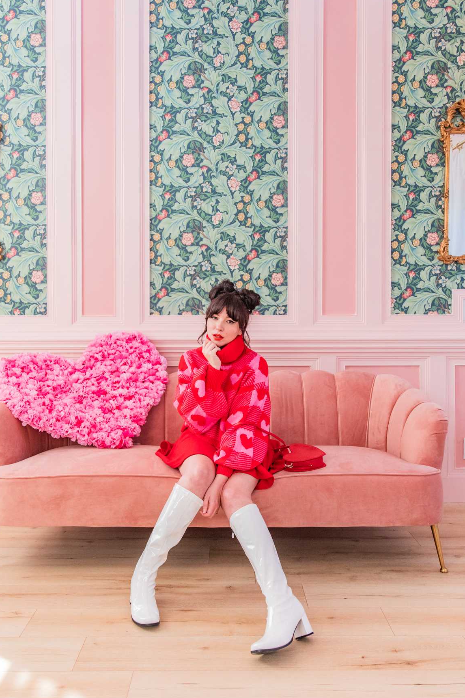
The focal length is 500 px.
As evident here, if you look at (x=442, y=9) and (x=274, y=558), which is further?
(x=442, y=9)

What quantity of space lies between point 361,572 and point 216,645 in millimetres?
765

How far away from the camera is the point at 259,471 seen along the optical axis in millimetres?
1960

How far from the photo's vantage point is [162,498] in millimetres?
1961

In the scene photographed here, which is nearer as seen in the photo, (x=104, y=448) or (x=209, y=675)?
(x=209, y=675)

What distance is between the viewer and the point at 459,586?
196cm

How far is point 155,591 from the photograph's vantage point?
1.85m

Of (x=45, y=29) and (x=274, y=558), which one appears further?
(x=45, y=29)

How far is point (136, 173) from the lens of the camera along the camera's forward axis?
109 inches

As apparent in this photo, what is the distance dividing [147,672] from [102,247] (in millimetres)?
2083

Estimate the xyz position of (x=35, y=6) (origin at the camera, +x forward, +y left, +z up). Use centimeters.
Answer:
(272, 109, 189)

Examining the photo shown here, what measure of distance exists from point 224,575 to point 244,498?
460 mm

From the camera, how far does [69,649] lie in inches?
60.7

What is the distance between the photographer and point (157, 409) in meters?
2.53

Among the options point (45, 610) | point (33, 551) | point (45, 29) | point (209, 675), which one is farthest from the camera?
point (45, 29)

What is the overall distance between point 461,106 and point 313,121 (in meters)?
0.82

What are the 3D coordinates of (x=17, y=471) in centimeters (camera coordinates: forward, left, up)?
(200, 87, -49)

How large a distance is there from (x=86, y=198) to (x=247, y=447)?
173cm

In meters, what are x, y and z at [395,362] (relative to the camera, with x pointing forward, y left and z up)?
(2.86, -0.91, -0.08)

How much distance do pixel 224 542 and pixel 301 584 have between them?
507 mm

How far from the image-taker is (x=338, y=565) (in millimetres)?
2133

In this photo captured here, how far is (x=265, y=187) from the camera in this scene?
9.17ft

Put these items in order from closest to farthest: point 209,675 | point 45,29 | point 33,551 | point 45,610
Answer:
point 209,675 < point 45,610 < point 33,551 < point 45,29
